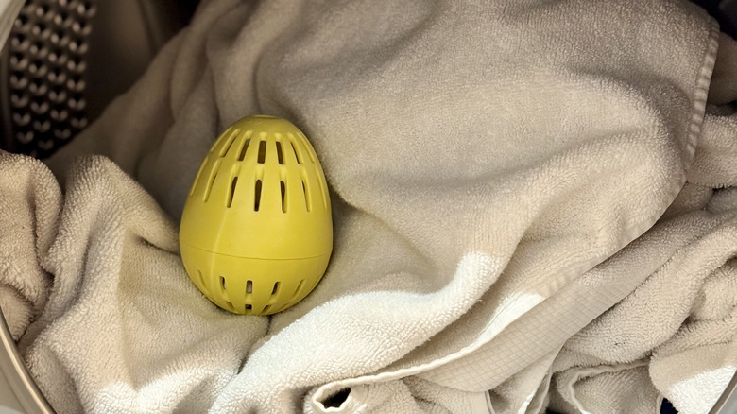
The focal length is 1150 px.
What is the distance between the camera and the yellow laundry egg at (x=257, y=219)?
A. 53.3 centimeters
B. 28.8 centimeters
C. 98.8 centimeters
A.

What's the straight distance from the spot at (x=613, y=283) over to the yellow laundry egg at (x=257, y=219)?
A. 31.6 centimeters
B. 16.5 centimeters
B.

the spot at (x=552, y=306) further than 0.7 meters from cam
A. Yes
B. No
B.

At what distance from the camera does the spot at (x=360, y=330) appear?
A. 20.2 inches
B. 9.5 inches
A.

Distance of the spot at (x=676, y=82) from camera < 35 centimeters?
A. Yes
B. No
B.

